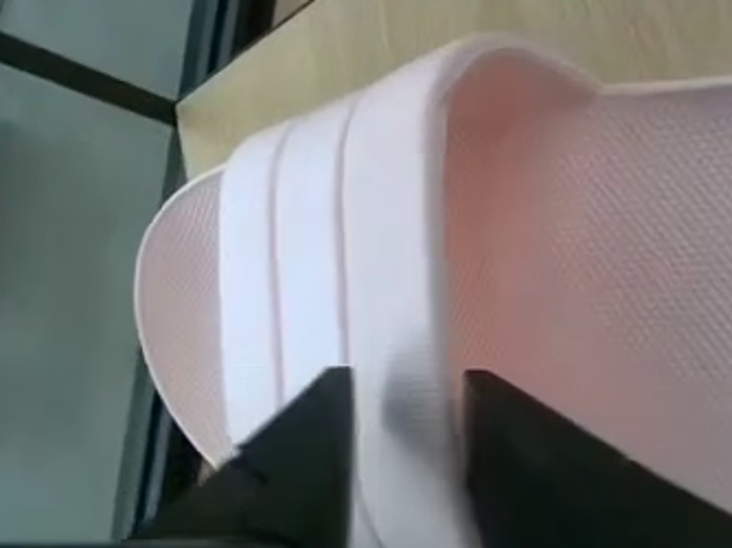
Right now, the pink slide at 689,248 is 0.05 m from the gripper tips.
